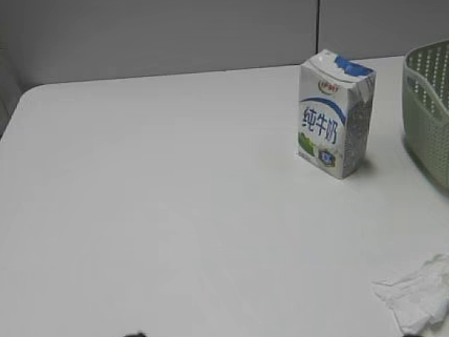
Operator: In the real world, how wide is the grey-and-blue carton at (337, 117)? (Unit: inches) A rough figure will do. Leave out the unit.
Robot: 3
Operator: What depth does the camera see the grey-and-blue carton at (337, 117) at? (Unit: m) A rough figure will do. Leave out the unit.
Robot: 0.47
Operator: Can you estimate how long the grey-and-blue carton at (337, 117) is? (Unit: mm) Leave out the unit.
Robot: 107
